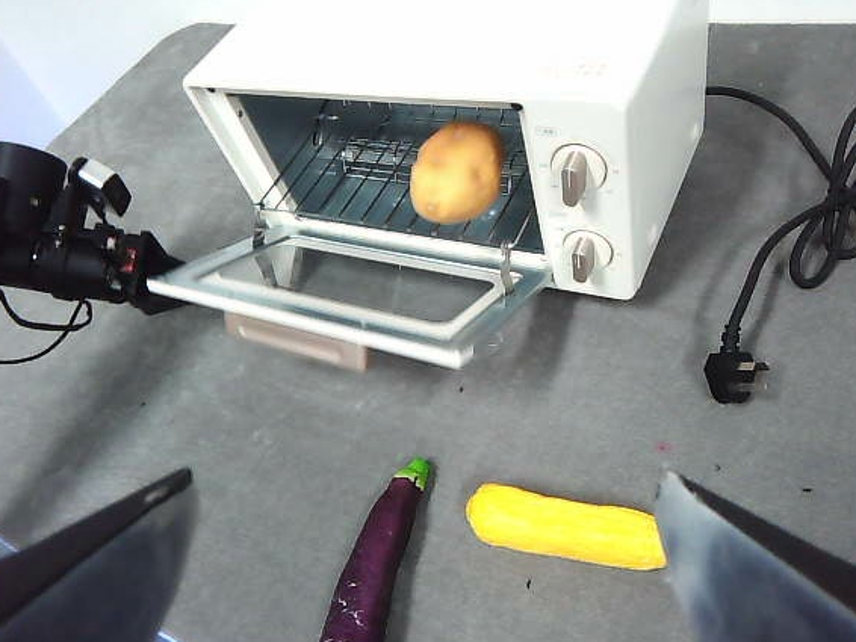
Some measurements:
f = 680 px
Input: After rotating the photo 90 degrees clockwise, is the cream-white oven at [613, 85] lower or higher than the tan-orange potato at [457, 171]?
Output: lower
Input: Seen from the reverse side of a transparent slide of this photo, which side of the cream-white oven at [613, 85] is the long purple sweet potato at [372, 574] on: right or left?
Output: right
Input: A lid slides in horizontally and hides the long purple sweet potato at [372, 574] only after hiding the bumpy yellow vegetable at [567, 526]. From which side of the image does it enter: left or right?
Output: right
